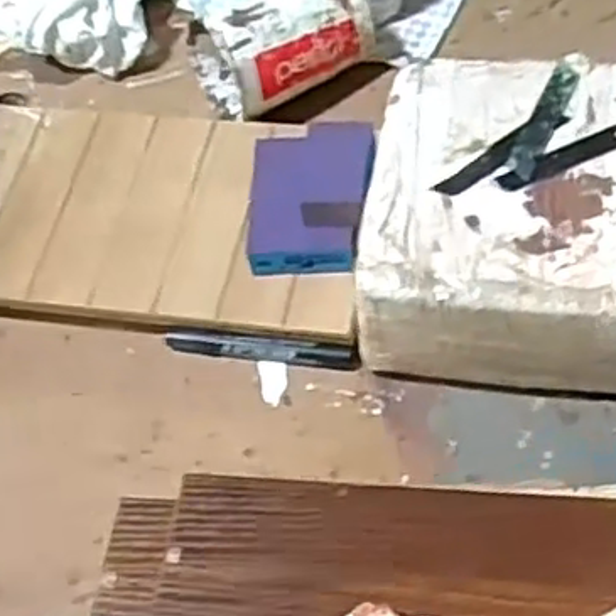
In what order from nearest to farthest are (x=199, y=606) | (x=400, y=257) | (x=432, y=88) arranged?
(x=199, y=606), (x=400, y=257), (x=432, y=88)

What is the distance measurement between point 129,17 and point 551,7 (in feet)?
1.195

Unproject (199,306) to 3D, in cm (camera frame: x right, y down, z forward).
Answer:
(-7.4, -0.1, 70.2)

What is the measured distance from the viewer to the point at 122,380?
2.339 ft

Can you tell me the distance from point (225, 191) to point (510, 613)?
0.383 meters

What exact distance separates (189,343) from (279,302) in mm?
70

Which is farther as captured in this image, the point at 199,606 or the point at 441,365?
the point at 441,365

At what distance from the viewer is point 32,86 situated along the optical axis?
2.977 ft

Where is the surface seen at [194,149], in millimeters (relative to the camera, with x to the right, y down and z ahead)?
(-86, -121, 783)

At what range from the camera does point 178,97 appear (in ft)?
2.880

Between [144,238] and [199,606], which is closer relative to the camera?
[199,606]

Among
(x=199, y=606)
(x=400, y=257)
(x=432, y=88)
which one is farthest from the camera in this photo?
(x=432, y=88)

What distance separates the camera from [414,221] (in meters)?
0.626

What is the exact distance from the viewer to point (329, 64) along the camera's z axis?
2.683 ft

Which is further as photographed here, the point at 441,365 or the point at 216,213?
the point at 216,213

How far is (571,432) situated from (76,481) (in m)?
0.326

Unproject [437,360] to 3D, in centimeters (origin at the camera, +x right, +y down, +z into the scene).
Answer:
(8.5, 3.4, 65.1)

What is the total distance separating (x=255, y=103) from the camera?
2.602ft

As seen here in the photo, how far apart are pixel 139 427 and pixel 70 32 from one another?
35.9cm

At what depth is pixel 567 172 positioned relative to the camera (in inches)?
25.16

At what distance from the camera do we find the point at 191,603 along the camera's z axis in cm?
53.6

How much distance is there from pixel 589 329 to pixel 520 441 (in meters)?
0.096

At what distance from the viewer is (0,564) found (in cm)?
64.2
